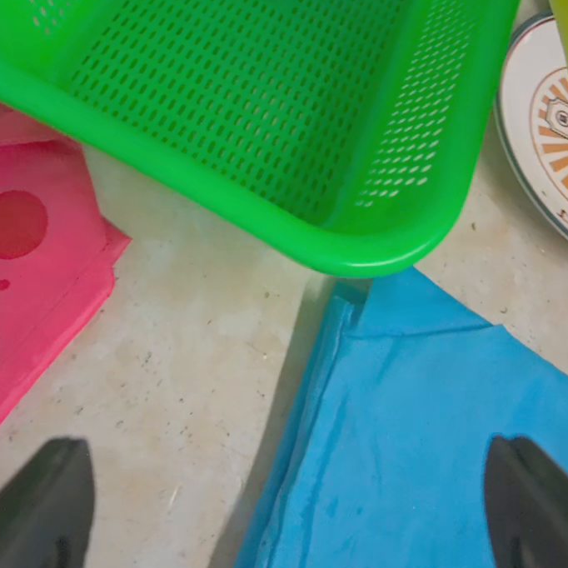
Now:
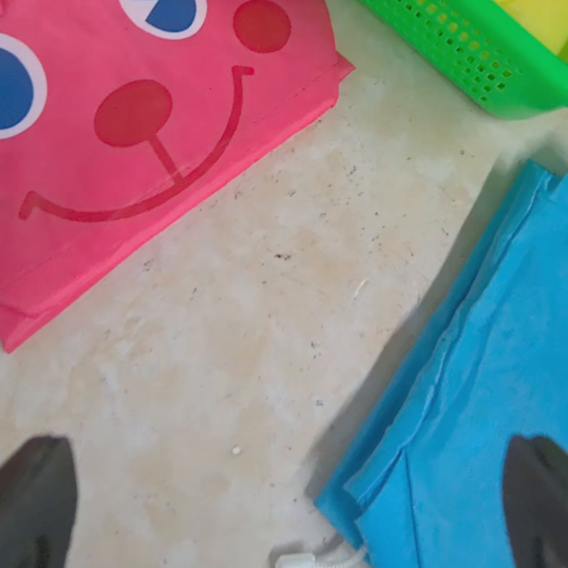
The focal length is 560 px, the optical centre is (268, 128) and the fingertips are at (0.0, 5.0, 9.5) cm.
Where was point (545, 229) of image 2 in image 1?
[356, 369]
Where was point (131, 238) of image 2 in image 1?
out of view
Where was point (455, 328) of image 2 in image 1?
[275, 524]
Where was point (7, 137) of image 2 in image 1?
out of view
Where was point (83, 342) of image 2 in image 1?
out of view
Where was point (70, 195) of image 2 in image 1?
out of view
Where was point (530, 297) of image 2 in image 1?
[349, 455]
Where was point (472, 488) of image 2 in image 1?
out of view
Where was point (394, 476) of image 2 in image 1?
out of view
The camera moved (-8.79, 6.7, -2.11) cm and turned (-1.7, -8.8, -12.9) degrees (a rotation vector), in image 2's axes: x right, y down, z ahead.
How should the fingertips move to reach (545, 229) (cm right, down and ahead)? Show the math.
In image 1: (356, 369)
Lens distortion: small
Corrected for the turn = (356, 369) rotated by (1.7, 8.8, 12.9) degrees = (388, 380)
Disparity in x = 388 − 545 = -157 px
Pixels from centre = 388 − 268 = 120 px
Depth = (focal length × move right − pixels from centre × move ahead) / disparity = (560 × (-8.79) − 120 × (-2.11)) / (-157) = (-4922.4 − (-253.2)) / (-157) = -4669.2 / (-157) = 29.7 cm
Right of the camera ≈ 14.7 cm
Down from the camera ≈ 4.9 cm
From the fingertips = (right, down, depth) − fingertips = (14.7, 4.9, 29.7) − (0.0, 5.0, 9.5) = (14.7, -0.1, 20.2) cm
Between the fingers? no
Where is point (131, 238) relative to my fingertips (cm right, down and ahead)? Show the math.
In image 1: out of view, so can't triangulate
Depth by eye ≈ 27.2 cm
Right of the camera ≈ -6.7 cm
Down from the camera ≈ 5.0 cm
From the fingertips = (right, down, depth) − fingertips = (-6.7, 5.0, 27.2) − (0.0, 5.0, 9.5) = (-6.7, 0.0, 17.7) cm
Between the fingers? no
